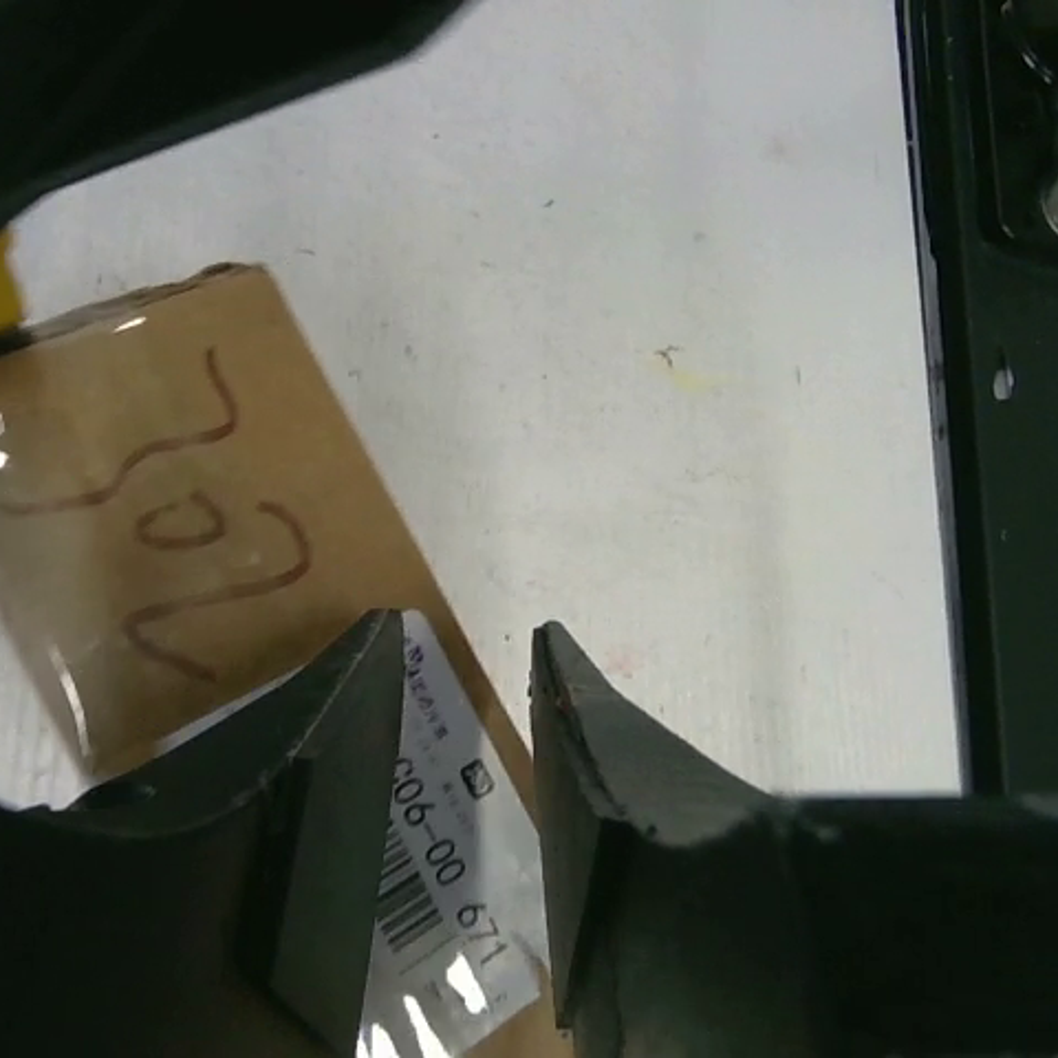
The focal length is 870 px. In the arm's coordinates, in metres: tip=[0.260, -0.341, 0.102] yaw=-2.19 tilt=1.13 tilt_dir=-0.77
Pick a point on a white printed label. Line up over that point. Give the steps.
White printed label: pixel (439, 871)
Where the gripper would land: (450, 644)
Gap right in the picture: about 0.000 m
Gap up in the picture: about -0.041 m
Picture right, in the arm's axes = (cos(yaw), sin(yaw)) = (cos(-2.19), sin(-2.19)) = (-0.580, -0.814)
Picture up, in the arm's axes = (-sin(yaw), cos(yaw)) = (0.814, -0.580)
Move = gap right * picture right + gap up * picture up = 0.000 * (-0.580, -0.814) + (-0.041) * (0.814, -0.580) = (-0.033, 0.024) m
New position = tip + move = (0.260, -0.341) + (-0.033, 0.024) = (0.227, -0.317) m
Length of the move = sqrt((-0.033)^2 + 0.024^2) = 0.041 m
Lined up before the move (within 0.02 m)? 0.041 >= 0.02, so no
